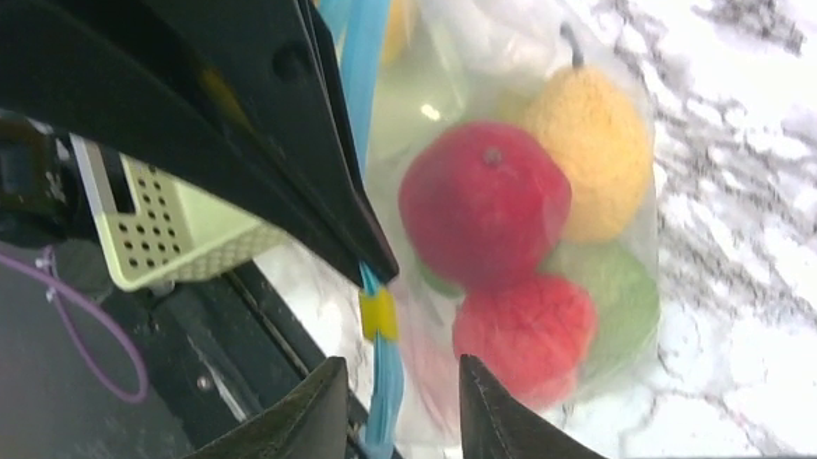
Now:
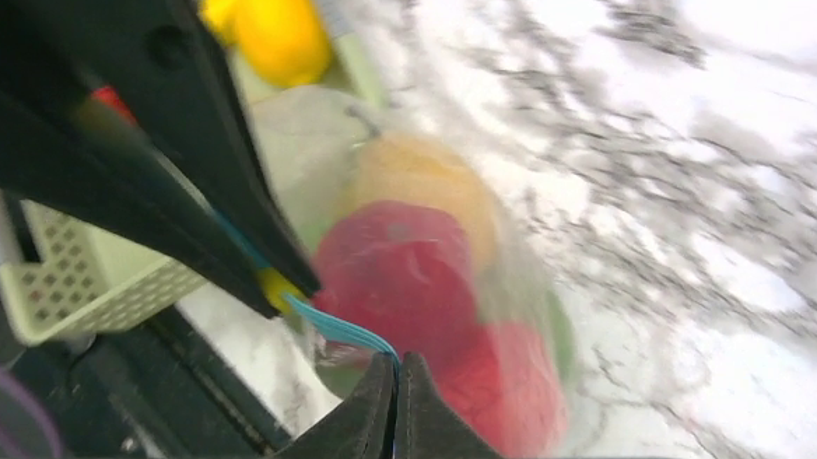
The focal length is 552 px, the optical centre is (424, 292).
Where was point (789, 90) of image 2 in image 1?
out of view
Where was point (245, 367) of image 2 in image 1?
[311, 321]
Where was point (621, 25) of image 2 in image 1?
[719, 6]
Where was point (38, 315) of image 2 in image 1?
[130, 262]
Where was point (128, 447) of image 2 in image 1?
[202, 385]
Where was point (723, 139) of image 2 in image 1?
[816, 134]
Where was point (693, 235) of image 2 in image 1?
[769, 233]
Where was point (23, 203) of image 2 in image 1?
[116, 152]
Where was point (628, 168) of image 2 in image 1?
[708, 159]
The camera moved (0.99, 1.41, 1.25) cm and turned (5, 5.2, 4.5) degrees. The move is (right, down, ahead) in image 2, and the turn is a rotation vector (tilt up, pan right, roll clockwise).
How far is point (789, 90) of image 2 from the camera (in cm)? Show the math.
In image 1: out of view, so can't triangulate
Depth ~ 33.7 cm
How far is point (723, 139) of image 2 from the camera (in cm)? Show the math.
In image 1: (816, 134)
Lens distortion: small
With the camera's turn undone = (816, 134) rotated by (-5, -5.2, -4.5) degrees = (727, 166)
Disparity in y = 166 - 139 = 27 px
Pixels from centre = 166 - 292 = -126 px
Depth = (focal length * move down - pixels from centre * move ahead) / disparity = (552 * 1.41 - (-126) * 1.25) / 27 = (778.32 - (-157.5)) / 27 = 935.82 / 27 = 34.7 cm
